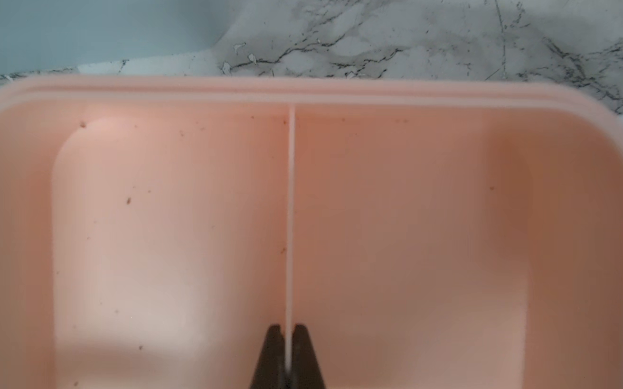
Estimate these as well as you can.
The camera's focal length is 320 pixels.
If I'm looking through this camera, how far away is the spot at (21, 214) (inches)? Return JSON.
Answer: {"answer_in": 3.7}
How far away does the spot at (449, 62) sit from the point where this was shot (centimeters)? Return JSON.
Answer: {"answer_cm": 23.1}
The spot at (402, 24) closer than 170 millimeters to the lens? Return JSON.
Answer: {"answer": false}
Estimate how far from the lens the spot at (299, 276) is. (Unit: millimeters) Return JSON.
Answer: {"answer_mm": 125}
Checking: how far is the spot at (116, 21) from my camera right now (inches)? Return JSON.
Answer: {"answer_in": 5.4}
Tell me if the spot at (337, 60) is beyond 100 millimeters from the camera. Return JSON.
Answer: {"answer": true}
